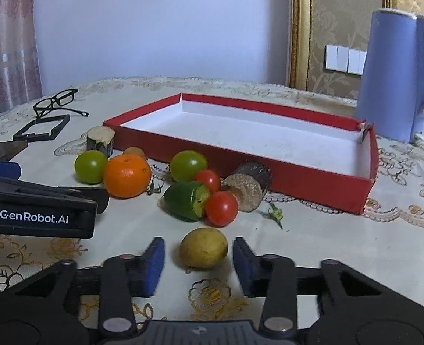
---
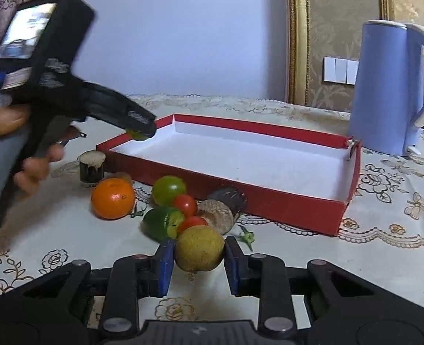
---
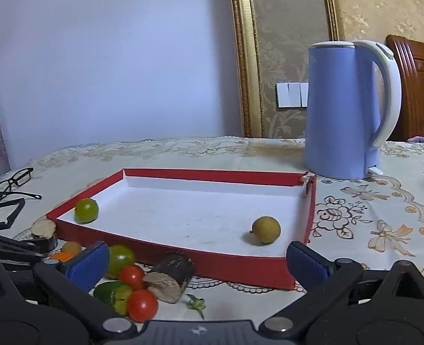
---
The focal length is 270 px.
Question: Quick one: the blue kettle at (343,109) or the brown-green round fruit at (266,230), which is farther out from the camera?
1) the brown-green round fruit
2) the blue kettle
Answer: 2)

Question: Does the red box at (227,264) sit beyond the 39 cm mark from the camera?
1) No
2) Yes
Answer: 1)

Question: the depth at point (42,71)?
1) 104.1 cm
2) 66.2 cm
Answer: 1)

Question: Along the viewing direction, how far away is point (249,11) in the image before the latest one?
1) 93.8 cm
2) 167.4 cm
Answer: 1)

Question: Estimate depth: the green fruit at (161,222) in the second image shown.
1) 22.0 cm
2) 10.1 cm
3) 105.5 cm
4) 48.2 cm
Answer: 1)

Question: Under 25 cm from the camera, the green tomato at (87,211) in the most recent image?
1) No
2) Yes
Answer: 1)

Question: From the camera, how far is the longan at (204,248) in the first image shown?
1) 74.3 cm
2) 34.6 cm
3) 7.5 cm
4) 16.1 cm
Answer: 4)

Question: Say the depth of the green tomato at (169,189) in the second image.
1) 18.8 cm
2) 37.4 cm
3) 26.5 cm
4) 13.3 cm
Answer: 3)

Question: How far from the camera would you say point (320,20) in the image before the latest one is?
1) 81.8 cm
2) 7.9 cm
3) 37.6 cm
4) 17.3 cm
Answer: 1)

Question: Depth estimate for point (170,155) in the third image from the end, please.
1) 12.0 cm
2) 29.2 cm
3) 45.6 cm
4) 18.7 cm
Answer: 2)

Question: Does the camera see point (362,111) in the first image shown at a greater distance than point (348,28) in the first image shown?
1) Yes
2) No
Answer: 2)

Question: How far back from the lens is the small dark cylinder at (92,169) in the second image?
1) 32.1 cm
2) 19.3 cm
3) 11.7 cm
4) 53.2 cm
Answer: 1)

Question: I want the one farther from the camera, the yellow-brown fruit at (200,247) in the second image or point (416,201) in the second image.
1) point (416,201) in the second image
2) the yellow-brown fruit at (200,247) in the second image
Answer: 1)

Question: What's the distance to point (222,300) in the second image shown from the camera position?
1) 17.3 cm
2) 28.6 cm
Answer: 1)

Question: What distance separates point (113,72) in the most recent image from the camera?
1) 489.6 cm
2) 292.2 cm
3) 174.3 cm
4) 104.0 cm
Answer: 4)

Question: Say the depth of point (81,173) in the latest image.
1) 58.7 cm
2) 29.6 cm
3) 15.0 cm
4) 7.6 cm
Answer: 1)

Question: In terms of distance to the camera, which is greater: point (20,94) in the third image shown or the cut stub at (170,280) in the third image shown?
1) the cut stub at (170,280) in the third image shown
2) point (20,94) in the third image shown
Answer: 2)

